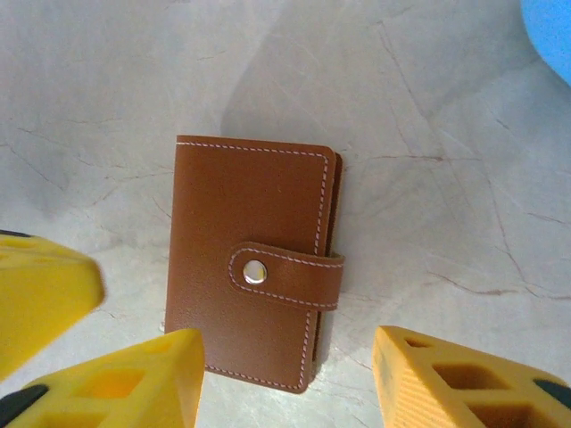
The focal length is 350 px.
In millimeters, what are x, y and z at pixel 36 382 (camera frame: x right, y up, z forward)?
(-46, -32, 65)

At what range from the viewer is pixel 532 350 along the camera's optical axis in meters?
0.127

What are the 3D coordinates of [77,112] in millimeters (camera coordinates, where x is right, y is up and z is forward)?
(-119, 60, 203)

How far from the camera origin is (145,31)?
17.9 centimetres

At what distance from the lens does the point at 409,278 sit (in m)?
0.141

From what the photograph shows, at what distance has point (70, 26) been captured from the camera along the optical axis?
199mm

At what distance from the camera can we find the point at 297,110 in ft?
0.500

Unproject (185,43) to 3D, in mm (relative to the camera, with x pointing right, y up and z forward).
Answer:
(-47, 84, 171)

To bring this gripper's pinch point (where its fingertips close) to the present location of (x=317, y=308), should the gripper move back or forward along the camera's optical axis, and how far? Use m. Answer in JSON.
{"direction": "forward", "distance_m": 0.045}

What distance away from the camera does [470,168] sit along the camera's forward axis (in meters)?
0.129

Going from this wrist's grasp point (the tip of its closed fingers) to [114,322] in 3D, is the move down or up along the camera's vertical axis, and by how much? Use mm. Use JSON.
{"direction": "down", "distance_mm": 29}

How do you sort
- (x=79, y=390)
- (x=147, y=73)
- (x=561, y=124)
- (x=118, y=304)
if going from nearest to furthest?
(x=79, y=390)
(x=561, y=124)
(x=147, y=73)
(x=118, y=304)

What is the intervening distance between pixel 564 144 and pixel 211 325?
151mm

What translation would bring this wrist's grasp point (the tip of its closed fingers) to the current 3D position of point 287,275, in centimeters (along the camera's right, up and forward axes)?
(0.1, 1.2, 4.5)

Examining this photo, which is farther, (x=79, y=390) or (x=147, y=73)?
(x=147, y=73)

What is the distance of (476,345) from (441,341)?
70 mm

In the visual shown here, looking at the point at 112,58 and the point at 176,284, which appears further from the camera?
the point at 112,58

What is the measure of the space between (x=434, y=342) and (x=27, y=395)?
8.1cm

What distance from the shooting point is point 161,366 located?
0.070m

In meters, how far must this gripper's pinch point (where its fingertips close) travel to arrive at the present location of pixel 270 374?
0.066

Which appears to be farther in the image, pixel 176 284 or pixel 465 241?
pixel 176 284

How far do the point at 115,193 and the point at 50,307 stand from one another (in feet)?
0.357

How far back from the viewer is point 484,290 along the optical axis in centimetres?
13.1

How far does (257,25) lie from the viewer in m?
0.156

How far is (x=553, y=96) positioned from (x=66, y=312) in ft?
0.562

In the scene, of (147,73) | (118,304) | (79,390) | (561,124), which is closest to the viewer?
(79,390)

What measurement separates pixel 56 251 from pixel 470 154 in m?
0.149
